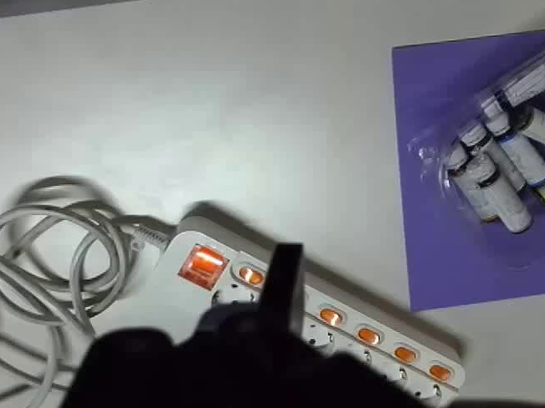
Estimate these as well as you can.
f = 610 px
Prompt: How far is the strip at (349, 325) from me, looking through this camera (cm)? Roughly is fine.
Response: 57

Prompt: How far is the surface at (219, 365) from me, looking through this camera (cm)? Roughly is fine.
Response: 11

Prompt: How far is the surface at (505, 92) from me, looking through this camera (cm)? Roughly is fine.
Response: 50

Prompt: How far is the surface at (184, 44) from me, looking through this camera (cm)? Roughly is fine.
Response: 51

